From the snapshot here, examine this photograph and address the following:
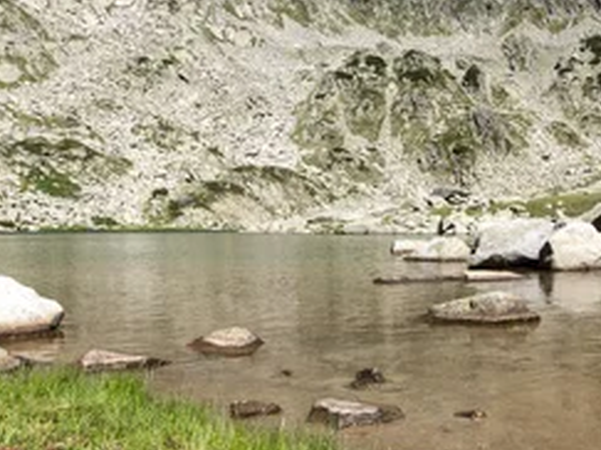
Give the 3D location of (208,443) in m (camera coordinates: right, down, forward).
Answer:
(-0.84, 2.16, 7.22)

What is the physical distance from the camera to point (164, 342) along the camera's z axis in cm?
1950

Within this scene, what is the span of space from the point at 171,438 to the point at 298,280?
29.5 metres

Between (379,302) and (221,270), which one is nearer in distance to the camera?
(379,302)

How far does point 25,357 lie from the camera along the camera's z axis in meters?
17.2

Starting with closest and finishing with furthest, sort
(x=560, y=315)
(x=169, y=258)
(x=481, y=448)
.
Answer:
(x=481, y=448) → (x=560, y=315) → (x=169, y=258)

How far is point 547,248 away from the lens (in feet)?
121

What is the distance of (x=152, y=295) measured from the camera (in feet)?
101

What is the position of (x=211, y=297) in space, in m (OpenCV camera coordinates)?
(-3.37, 2.97, 29.61)

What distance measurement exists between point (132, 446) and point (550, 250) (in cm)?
3334

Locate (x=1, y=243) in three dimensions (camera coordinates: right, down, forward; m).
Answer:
(-29.90, 1.94, 79.59)

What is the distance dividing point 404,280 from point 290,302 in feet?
30.4

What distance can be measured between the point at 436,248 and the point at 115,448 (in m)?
43.6

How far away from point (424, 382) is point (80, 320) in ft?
45.8

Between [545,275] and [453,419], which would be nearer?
[453,419]

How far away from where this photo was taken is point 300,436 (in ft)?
29.2

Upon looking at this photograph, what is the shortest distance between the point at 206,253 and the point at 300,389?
49847 mm

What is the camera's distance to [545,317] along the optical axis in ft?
69.3

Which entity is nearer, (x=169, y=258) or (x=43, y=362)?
(x=43, y=362)

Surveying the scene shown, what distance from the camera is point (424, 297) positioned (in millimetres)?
27867

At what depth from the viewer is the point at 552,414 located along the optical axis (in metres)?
11.0

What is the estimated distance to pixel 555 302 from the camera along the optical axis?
24.4 metres

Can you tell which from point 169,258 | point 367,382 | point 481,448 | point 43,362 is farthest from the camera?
point 169,258
